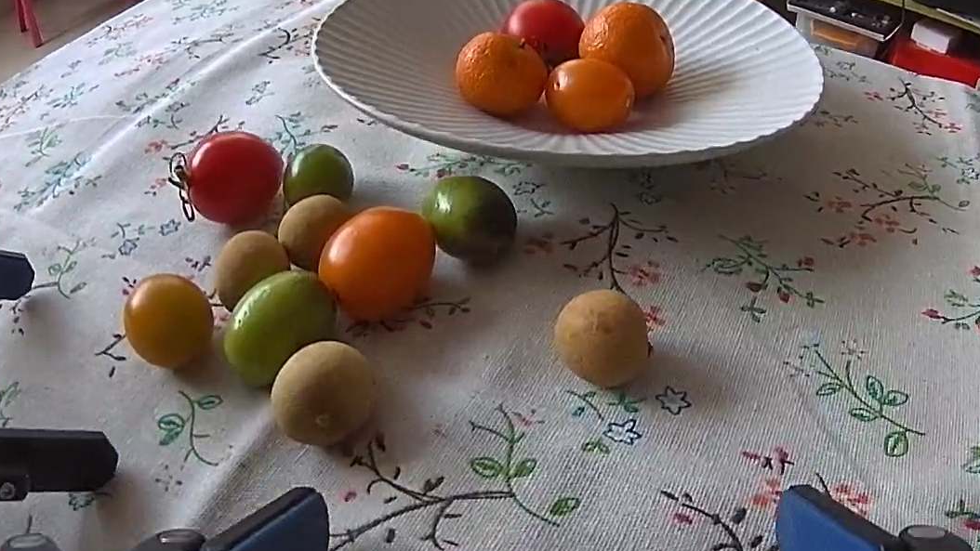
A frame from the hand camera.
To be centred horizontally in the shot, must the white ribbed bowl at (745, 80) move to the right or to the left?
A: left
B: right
A

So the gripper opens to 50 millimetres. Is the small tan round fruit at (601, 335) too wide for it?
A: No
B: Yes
A

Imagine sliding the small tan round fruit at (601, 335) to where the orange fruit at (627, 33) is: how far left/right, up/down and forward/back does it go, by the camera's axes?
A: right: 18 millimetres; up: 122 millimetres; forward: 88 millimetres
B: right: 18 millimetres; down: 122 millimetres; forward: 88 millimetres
A

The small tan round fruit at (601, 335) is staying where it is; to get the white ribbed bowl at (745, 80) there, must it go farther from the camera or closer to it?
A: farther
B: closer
B

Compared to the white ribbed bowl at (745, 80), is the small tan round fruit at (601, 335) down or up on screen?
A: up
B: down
B

